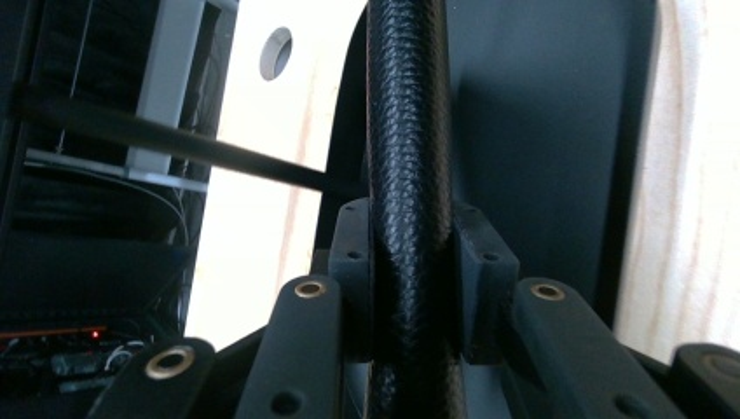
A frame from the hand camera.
**Question:** From the camera, how far is the black textured rod seen at (x=411, y=175) in meters?
**Answer:** The depth is 0.090 m.

**Question:** Which object, the spot at pixel (x=82, y=54) or the spot at pixel (x=236, y=206), has more distance to the camera?
**Answer:** The spot at pixel (x=82, y=54) lies farther out.

**Question:** Estimate the real-world distance between the black textured rod seen at (x=411, y=175) and the spot at pixel (x=14, y=266). Answer in meters.
**Answer:** Looks like 1.559 m.

**Question:** What distance separates the spot at pixel (x=222, y=255) from the camera in meters?
**Answer:** Estimated at 0.354 m.

